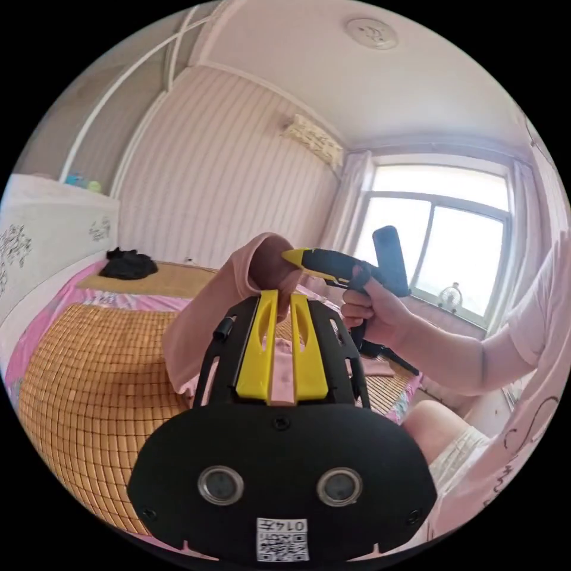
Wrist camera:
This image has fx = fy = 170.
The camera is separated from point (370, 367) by 28 inches.
